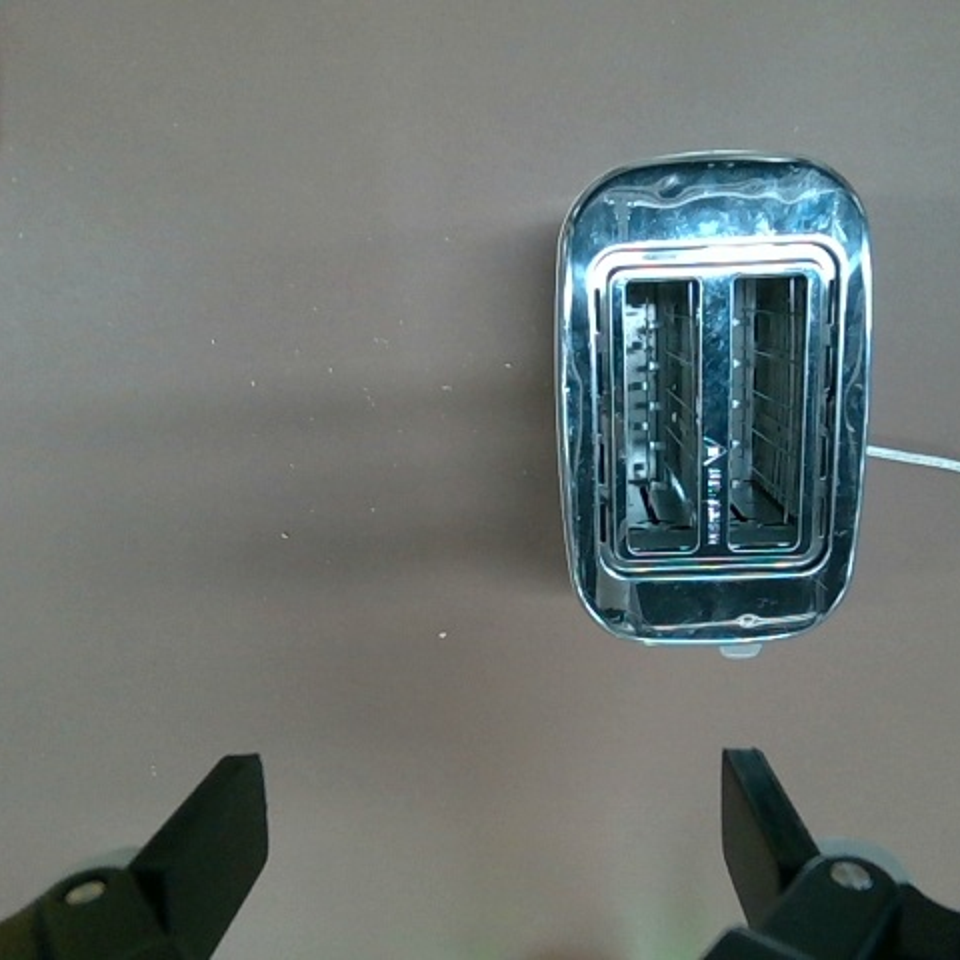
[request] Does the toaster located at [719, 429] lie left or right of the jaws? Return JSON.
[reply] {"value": "right"}
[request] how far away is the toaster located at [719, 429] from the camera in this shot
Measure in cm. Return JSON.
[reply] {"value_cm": 39.1}
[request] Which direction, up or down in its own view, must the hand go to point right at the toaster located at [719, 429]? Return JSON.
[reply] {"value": "up"}
